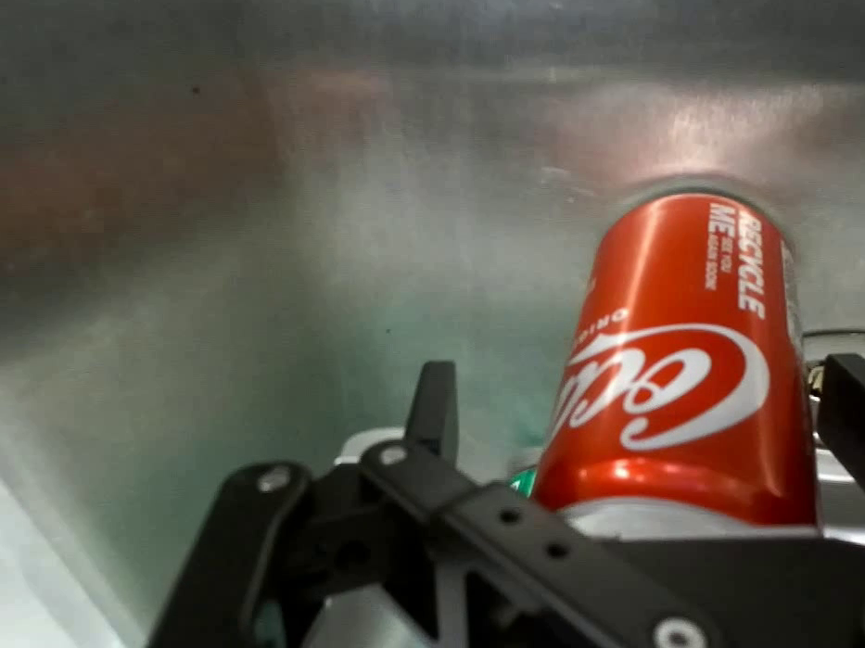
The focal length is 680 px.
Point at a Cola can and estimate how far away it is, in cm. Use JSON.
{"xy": [680, 287], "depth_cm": 15.4}
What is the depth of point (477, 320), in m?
0.232
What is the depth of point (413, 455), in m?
0.111
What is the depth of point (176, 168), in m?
0.143
